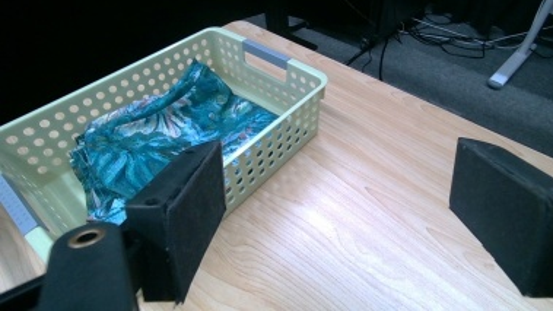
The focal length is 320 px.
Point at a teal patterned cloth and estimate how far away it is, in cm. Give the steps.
Pixel: (130, 142)
Edge pixels: (84, 186), (233, 93)
Apparent span = sqrt((233 - 84)**2 + (186 - 93)**2) = 176 px
Actual span ~ 20.5 cm
Distance from the camera = focal length * actual span / apparent span = 320 * 20.5 / 176 = 37.3 cm
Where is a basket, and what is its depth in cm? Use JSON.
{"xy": [269, 148], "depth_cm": 33.0}
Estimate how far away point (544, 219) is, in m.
0.06
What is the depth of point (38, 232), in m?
0.23
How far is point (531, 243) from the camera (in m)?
0.07
